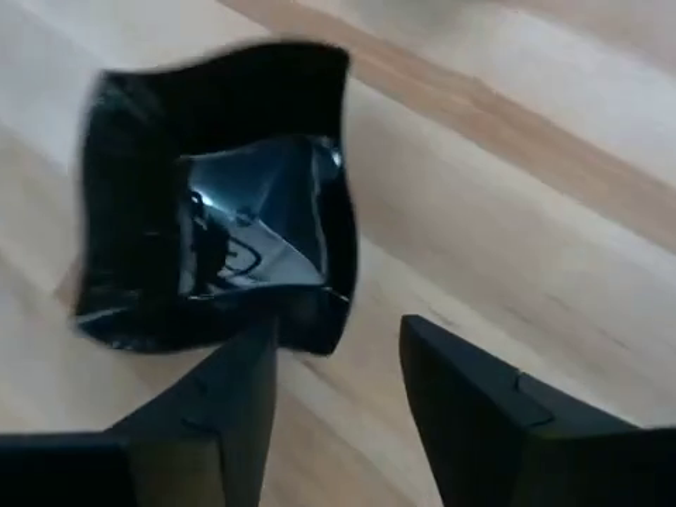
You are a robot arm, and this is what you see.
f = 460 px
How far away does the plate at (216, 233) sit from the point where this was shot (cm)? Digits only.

15.3

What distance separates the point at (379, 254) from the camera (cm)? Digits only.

15.5

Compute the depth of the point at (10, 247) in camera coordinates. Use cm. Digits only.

18.7

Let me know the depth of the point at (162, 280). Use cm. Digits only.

14.6

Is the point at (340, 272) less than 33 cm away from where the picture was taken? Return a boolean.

true

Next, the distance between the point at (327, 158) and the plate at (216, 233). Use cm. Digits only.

4.5

